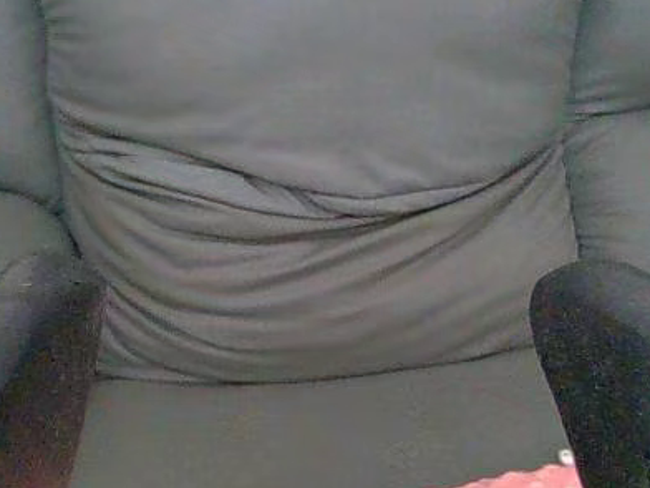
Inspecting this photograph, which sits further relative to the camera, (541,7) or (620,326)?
(541,7)

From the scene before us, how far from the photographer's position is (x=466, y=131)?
62.8 centimetres

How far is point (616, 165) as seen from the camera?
0.719 meters

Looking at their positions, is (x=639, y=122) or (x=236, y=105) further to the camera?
(x=639, y=122)

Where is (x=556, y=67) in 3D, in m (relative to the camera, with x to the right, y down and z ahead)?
(0.221, -0.169, 0.666)

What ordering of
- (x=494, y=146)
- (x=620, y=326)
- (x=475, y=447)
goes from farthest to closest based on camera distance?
1. (x=494, y=146)
2. (x=475, y=447)
3. (x=620, y=326)

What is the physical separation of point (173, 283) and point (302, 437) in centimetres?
17.6

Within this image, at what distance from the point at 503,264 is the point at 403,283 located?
10.8cm

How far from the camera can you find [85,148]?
604 mm

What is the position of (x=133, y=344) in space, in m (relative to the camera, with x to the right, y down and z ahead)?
(-0.179, 0.094, 0.617)

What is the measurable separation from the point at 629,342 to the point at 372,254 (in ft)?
1.786

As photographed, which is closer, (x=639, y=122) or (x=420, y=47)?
(x=420, y=47)

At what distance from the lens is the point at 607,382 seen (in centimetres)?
8.2

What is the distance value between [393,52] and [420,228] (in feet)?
0.528

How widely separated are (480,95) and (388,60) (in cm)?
9.8

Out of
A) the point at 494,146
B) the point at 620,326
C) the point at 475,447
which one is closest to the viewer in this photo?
the point at 620,326

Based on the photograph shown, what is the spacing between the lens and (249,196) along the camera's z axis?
58.7 centimetres

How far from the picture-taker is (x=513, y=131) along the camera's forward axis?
2.146ft

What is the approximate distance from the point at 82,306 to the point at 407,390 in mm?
564

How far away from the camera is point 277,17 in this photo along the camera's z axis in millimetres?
551

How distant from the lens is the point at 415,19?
22.67 inches

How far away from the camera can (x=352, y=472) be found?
52.5 centimetres

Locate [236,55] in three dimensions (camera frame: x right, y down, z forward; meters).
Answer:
(-0.074, -0.155, 0.556)
